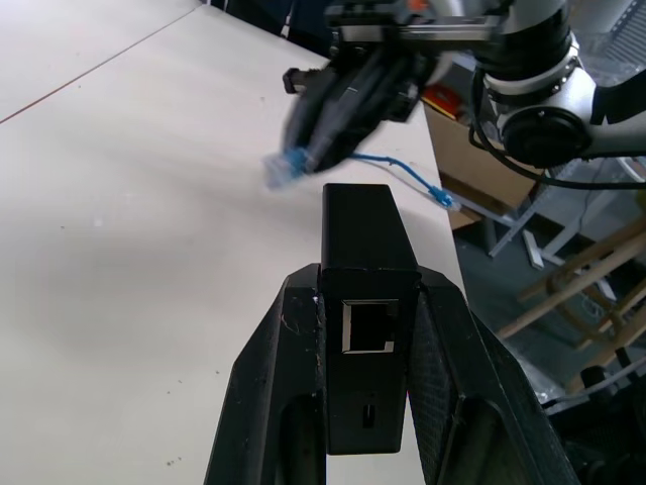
Camera-wise, the spot at pixel x=119, y=228 or the spot at pixel x=400, y=323, which is closer? Answer: The spot at pixel x=400, y=323, it seems.
Q: distance between the spot at pixel x=375, y=254 and the spot at pixel x=424, y=288, in millimetres? Answer: My estimate is 12 mm.
From where this photo was taken, how far away is the spot at pixel x=424, y=288, in millimetres? Answer: 80 mm.
What's the spatial distance between the spot at pixel x=365, y=232 and the spot at pixel x=119, y=228, in millimetres? Answer: Around 212 mm, point to point.
